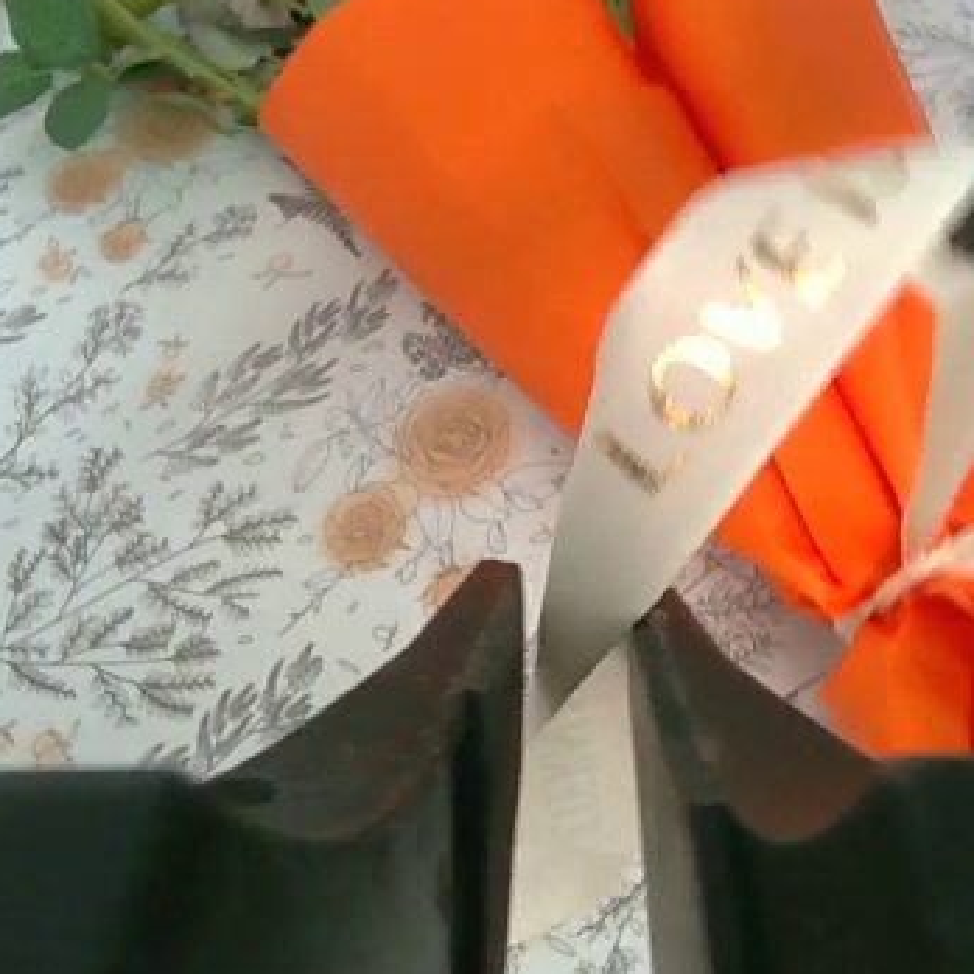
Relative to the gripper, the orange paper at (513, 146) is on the left.
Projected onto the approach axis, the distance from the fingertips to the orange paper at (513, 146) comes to 0.192 metres.
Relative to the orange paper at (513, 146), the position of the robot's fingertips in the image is lower.
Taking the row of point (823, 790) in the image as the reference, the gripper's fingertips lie above it.
